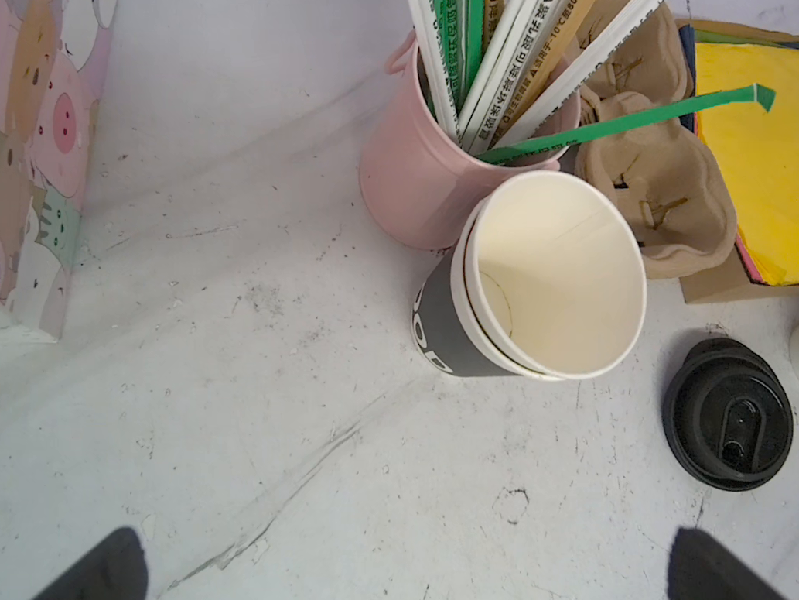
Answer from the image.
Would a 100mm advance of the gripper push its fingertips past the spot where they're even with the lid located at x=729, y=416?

No

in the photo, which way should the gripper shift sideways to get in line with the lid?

right

